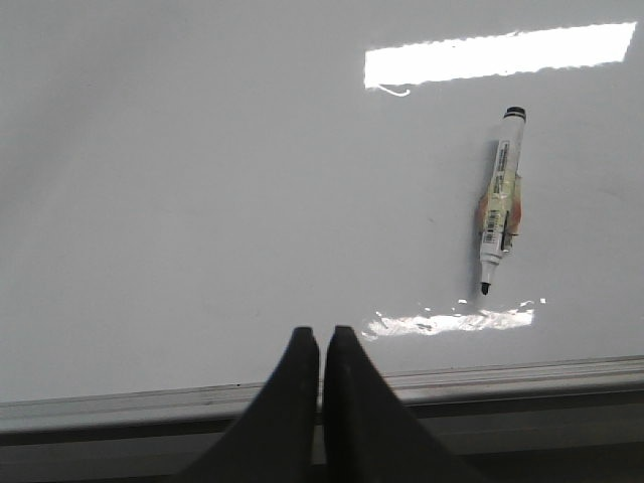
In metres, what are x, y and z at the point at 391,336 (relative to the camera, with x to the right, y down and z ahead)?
(0.047, 0.078, 0.337)

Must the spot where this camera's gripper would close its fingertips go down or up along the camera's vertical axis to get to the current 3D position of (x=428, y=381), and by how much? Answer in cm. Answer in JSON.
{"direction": "down", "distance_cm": 7.3}

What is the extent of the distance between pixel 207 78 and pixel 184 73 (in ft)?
0.07

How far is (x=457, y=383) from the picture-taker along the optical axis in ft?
1.07

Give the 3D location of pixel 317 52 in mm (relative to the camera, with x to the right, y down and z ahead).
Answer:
(-4, -138, 407)

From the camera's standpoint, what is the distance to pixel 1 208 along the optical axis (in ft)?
1.23

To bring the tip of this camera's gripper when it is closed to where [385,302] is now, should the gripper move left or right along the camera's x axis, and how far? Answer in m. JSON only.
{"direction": "right", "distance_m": 0.044}

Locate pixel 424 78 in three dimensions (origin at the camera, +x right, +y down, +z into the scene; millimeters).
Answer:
(81, -113, 396)

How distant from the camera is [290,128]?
38.7cm

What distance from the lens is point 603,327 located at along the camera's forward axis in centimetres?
33.5

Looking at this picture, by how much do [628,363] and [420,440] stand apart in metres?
0.32

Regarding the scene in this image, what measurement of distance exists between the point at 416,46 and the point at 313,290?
0.705 feet

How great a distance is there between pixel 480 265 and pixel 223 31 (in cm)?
27.9

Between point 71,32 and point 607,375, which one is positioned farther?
point 71,32

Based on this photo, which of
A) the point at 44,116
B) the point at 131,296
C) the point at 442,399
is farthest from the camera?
the point at 44,116

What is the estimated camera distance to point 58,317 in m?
0.35

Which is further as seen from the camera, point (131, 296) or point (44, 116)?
point (44, 116)

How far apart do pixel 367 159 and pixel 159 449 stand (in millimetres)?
249

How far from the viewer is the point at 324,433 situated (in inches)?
4.07

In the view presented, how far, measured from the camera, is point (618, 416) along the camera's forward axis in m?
0.34

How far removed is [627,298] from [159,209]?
0.34 meters

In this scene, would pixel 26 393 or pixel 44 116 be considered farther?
pixel 44 116

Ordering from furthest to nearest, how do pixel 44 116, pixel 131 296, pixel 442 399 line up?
pixel 44 116
pixel 131 296
pixel 442 399

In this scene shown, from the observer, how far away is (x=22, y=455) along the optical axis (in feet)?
1.10

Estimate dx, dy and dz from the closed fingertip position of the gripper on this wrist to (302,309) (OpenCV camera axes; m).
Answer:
(-0.014, 0.028, 0.228)

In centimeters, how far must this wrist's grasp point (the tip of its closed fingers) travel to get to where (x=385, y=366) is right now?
22.8

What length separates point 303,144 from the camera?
382mm
